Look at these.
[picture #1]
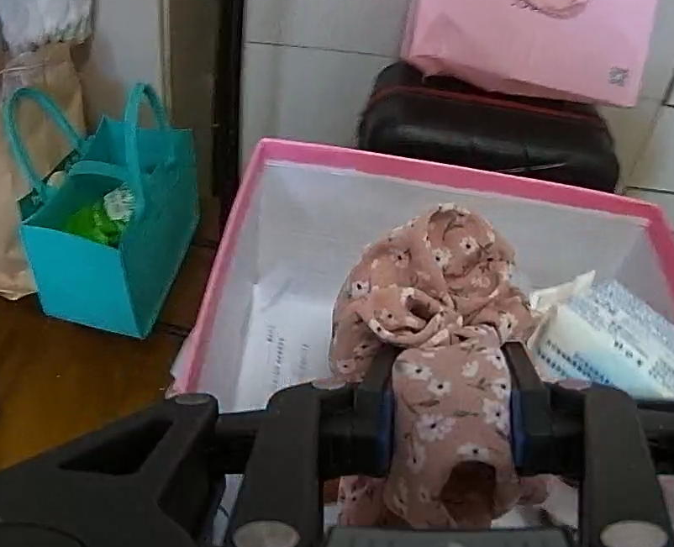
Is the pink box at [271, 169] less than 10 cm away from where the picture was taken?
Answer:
No.
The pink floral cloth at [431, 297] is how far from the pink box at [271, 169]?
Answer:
About 16.0 cm.
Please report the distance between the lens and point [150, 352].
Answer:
About 112.1 cm.
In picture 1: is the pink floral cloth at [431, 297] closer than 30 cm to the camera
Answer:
Yes.
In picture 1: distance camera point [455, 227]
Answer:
About 16.5 cm.
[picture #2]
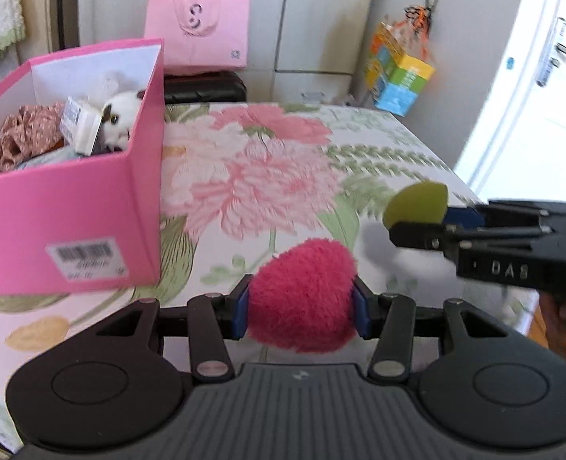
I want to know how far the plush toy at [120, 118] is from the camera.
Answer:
About 23.7 cm.
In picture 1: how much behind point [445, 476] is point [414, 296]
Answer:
About 3.9 cm.
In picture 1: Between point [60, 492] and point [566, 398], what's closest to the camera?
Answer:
Point [60, 492].
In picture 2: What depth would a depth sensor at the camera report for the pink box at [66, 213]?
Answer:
About 12.9 cm.
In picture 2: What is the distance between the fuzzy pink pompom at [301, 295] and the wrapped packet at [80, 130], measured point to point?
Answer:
About 25.0 cm.
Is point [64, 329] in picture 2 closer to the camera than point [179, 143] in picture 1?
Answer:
Yes.
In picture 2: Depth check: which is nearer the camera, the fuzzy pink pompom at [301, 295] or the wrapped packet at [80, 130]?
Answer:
The fuzzy pink pompom.
